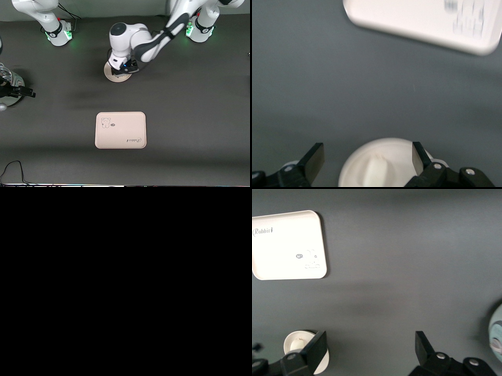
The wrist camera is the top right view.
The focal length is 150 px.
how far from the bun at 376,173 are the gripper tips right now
0.164 m.
